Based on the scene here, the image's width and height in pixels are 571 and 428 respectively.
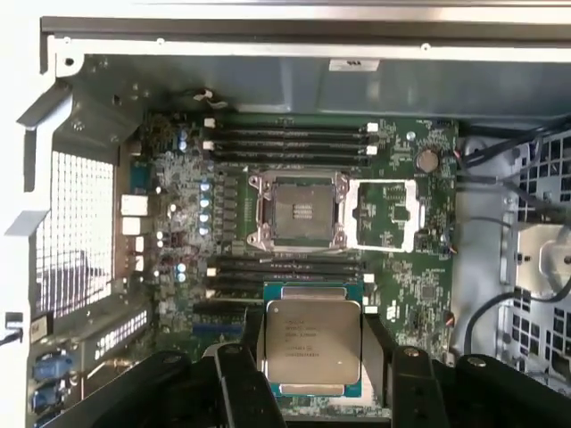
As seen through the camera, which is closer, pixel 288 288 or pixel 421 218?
pixel 288 288

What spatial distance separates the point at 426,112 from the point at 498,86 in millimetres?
72

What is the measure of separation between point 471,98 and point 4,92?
31.3 centimetres

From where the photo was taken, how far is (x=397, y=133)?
0.33 m

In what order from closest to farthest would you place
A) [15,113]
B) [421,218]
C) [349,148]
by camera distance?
1. [15,113]
2. [421,218]
3. [349,148]

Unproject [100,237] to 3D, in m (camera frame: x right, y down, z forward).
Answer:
(-0.150, 0.016, 0.283)

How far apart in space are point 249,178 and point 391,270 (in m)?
0.16

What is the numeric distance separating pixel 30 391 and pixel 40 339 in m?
0.03

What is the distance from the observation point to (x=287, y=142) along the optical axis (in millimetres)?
332

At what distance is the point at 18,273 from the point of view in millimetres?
189

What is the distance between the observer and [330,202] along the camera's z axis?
33.0 centimetres

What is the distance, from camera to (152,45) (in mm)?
184

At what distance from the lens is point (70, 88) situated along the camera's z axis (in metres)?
0.20

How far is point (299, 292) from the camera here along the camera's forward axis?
0.16m

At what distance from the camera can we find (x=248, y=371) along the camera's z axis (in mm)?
98

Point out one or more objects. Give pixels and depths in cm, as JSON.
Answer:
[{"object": "silver square cpu", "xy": [314, 341], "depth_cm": 16.0}]

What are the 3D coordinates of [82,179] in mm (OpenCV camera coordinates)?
(-150, -28, 258)

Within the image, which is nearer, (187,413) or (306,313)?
(187,413)
